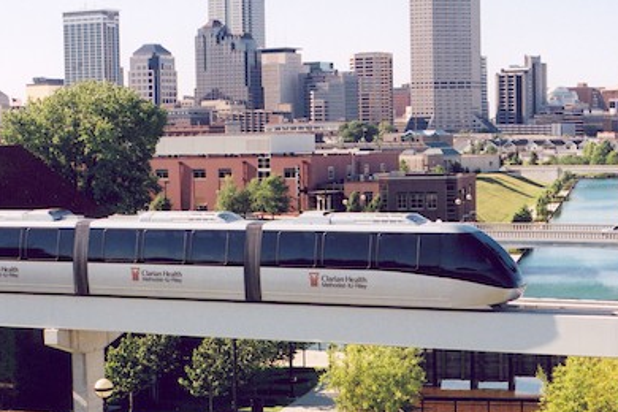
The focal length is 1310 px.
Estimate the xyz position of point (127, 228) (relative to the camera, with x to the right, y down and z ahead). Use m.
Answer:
(-5.32, 0.67, 38.35)

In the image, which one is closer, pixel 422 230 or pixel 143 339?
pixel 422 230

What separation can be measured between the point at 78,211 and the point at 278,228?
131ft

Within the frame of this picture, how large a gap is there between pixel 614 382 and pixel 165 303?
19534 millimetres

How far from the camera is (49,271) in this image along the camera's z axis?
1537 inches

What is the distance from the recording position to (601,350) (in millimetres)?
32974

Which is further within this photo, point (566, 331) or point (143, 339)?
point (143, 339)

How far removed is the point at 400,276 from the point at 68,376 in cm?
2900

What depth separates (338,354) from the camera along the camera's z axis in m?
58.3

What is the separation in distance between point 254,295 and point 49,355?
2537cm

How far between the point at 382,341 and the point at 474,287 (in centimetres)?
302

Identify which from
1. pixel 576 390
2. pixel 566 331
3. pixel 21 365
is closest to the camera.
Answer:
pixel 566 331

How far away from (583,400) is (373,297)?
1654cm

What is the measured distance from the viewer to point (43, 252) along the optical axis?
39106mm

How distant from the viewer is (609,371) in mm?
49276

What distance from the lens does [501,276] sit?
112 ft

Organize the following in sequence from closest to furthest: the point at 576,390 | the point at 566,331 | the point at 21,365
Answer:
the point at 566,331 < the point at 576,390 < the point at 21,365

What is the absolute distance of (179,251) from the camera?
37551 millimetres

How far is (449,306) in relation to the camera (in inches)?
1364

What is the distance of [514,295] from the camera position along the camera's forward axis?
1369 inches

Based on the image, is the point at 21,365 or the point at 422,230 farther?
the point at 21,365

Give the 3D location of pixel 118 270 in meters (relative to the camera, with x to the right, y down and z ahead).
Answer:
(-5.58, 1.88, 38.24)

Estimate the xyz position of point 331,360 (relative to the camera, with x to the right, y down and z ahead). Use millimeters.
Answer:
(943, 6351, 53988)
